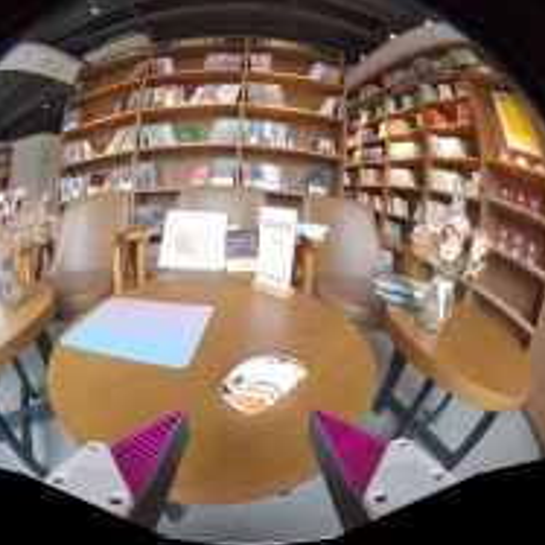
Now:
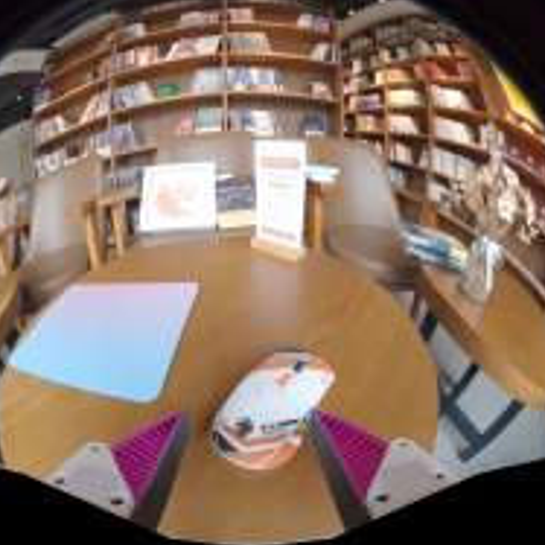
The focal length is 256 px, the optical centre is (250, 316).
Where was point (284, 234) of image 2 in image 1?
[277, 278]
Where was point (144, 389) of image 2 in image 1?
[176, 362]
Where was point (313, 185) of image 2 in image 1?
[306, 240]
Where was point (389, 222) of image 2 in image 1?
[372, 273]
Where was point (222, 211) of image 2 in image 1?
[230, 257]
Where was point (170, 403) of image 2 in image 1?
[194, 370]
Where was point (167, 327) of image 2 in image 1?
[192, 331]
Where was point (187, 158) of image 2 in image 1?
[204, 208]
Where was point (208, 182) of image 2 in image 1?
[219, 230]
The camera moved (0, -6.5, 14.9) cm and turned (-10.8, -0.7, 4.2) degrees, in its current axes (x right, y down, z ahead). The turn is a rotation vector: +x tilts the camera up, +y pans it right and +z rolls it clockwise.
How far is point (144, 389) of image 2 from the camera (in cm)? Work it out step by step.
Same point in image 1: (176, 362)
Lens distortion: too large to triangulate
Estimated depth ≈ 22.6 cm
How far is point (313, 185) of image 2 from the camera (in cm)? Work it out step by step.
Same point in image 1: (306, 240)
Lens distortion: too large to triangulate
Estimated depth ≈ 65.9 cm
